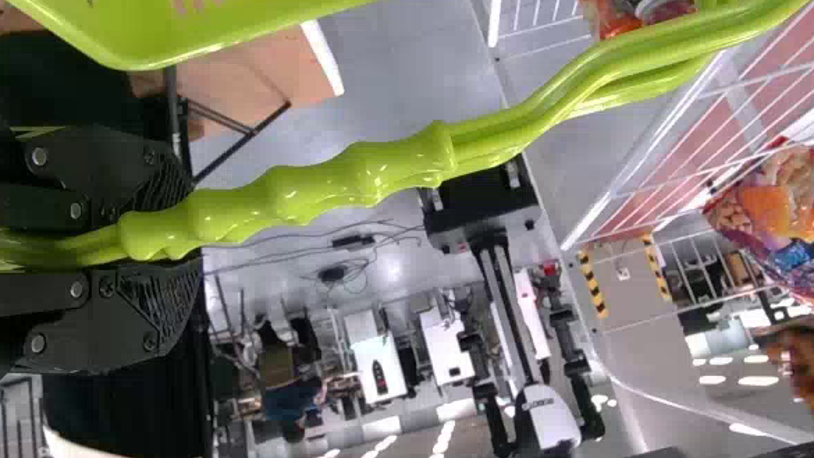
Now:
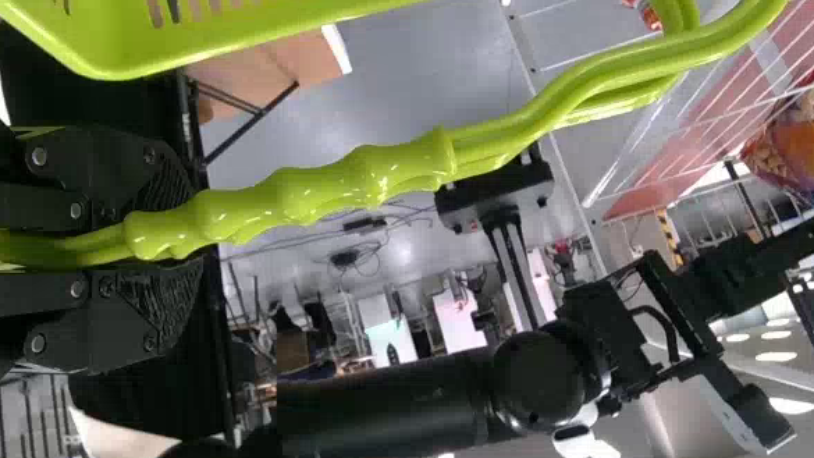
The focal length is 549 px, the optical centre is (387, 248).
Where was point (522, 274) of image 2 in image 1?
[508, 297]
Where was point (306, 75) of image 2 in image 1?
[299, 95]
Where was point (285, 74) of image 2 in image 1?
[278, 95]
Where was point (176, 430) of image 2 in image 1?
[153, 450]
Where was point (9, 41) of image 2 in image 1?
[0, 55]
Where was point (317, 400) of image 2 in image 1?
moved
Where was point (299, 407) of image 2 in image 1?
moved
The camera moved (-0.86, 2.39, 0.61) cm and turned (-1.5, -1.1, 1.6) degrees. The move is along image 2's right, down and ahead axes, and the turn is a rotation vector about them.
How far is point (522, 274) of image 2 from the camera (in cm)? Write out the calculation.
Match in image 1: (508, 297)
Lens distortion: small
With the camera's turn undone = (508, 297) rotated by (1.5, 1.1, -1.6) degrees = (520, 279)
Shift in y = 279 − 274 = 5 px, too small to triangulate
Estimated depth ≈ 291.2 cm
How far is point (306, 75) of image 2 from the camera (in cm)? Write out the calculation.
Match in image 1: (299, 95)
Lens distortion: small
With the camera's turn undone = (299, 95) rotated by (1.5, 1.1, -1.6) degrees = (305, 82)
Shift in y = 82 − 75 = 7 px, too small to triangulate
Estimated depth ≈ 163.2 cm
